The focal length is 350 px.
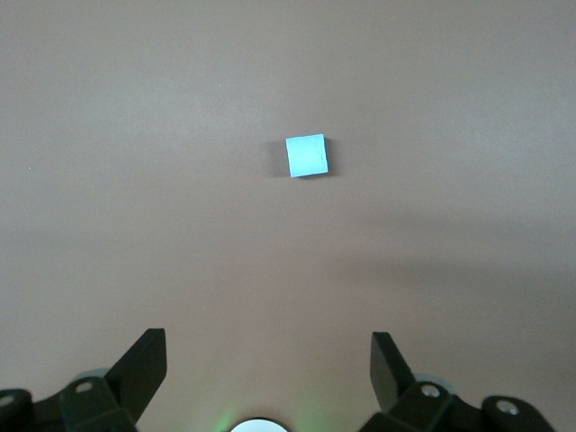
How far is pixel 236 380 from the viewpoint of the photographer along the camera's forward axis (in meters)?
0.673

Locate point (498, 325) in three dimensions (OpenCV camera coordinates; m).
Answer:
(0.376, 0.191, 0.627)

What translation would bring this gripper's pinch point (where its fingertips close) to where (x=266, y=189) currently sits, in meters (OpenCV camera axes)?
(-0.032, -0.116, 0.451)

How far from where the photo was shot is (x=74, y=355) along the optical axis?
26.92 inches

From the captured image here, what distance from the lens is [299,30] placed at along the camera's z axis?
57.4 cm

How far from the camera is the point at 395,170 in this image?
1.965 ft

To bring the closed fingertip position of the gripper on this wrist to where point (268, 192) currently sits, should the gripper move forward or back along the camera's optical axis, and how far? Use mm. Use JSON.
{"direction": "forward", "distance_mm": 452}

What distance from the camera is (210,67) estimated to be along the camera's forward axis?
1.936 ft

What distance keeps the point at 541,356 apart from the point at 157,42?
87.8 centimetres

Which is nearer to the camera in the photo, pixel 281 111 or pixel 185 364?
pixel 281 111

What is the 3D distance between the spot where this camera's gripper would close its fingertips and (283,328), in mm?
508

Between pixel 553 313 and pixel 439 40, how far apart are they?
51.6 cm

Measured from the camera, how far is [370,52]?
57.4 cm

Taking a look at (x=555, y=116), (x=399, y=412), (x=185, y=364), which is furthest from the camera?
(x=185, y=364)

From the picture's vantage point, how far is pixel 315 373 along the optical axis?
66.2 centimetres

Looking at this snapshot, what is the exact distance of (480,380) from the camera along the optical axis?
643 millimetres

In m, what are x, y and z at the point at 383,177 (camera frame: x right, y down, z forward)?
(0.161, -0.073, 0.602)

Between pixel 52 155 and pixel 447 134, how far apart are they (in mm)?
698

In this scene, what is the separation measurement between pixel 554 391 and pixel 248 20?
857mm

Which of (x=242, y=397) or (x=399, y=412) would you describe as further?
(x=242, y=397)

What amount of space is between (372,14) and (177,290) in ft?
1.924

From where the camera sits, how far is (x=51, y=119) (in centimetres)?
61.7

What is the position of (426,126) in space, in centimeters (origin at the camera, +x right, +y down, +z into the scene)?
(22.8, -15.8, 58.6)

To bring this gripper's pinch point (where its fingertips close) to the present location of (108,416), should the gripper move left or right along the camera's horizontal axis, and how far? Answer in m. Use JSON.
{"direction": "left", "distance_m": 0.035}

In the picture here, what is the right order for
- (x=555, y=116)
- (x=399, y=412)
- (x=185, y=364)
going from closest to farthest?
1. (x=399, y=412)
2. (x=555, y=116)
3. (x=185, y=364)

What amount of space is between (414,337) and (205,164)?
493 millimetres

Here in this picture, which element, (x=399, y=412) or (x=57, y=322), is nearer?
(x=399, y=412)
